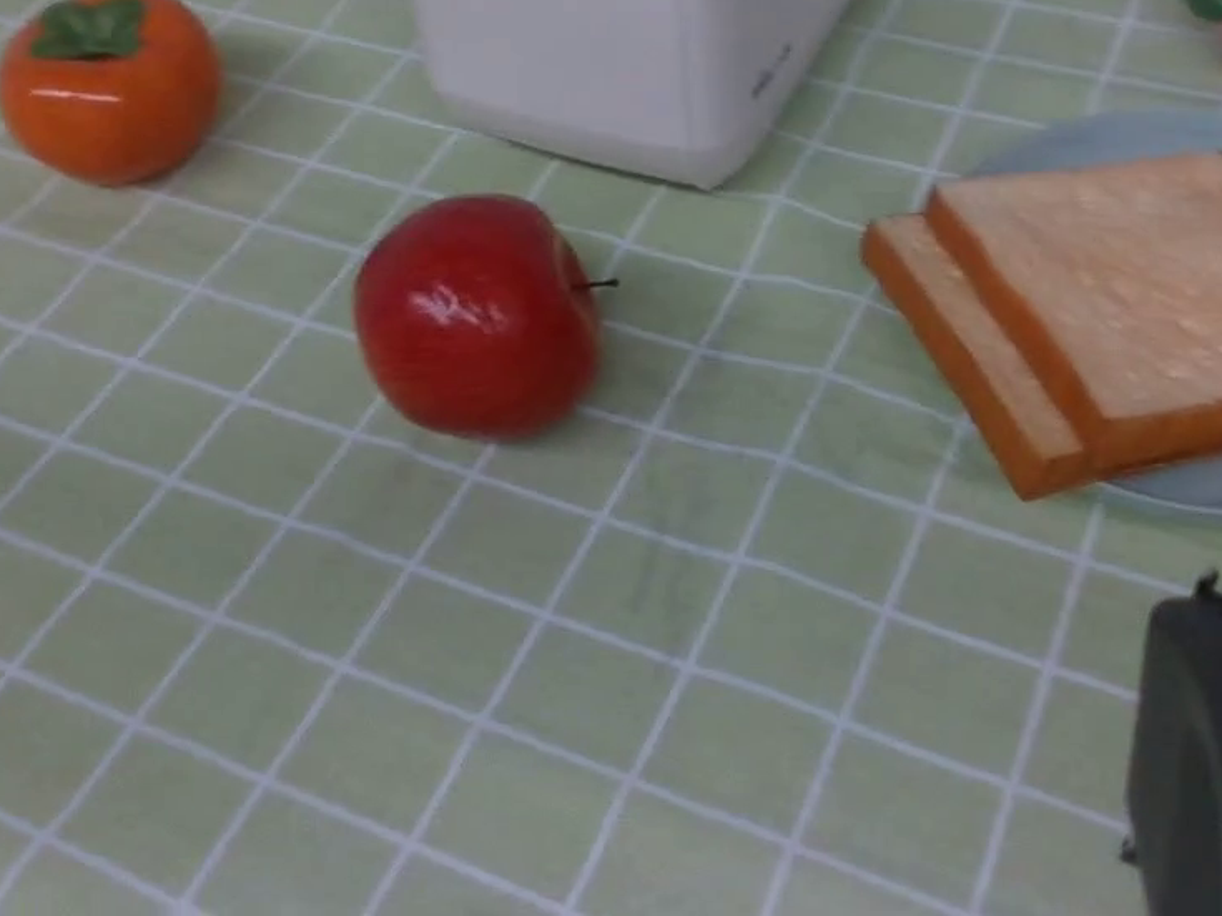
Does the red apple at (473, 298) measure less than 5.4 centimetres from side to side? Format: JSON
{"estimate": false}
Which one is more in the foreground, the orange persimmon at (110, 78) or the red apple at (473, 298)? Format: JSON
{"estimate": "red apple"}
